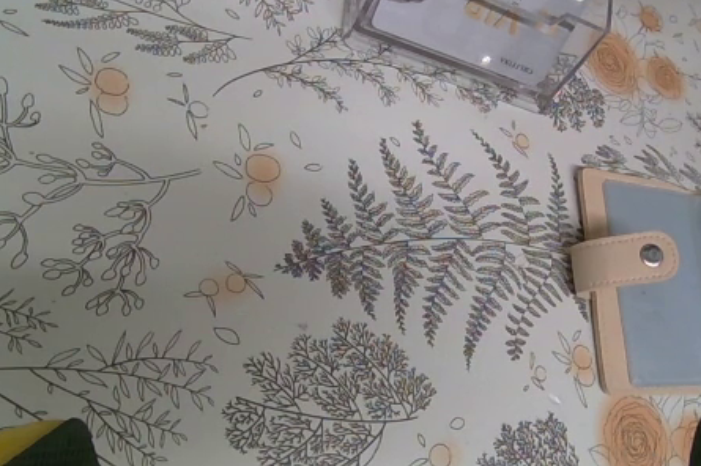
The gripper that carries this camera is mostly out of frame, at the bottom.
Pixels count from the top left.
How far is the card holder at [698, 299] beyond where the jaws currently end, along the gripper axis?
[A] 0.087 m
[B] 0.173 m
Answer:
B
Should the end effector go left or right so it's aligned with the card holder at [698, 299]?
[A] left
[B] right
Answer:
B
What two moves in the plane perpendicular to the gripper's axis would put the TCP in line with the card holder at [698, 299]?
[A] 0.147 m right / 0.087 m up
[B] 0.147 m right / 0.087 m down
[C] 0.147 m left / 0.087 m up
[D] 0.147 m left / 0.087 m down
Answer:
B
